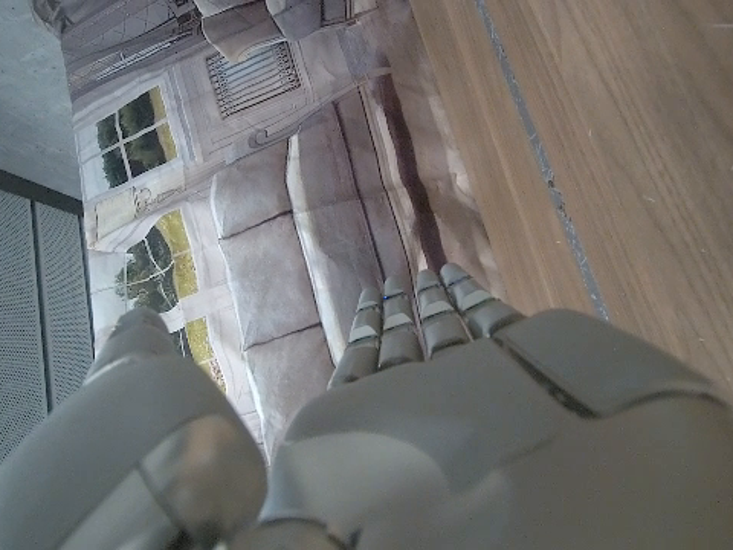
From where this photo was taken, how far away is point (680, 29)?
around 169 mm

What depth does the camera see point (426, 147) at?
around 635 mm

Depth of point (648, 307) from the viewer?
around 243 mm

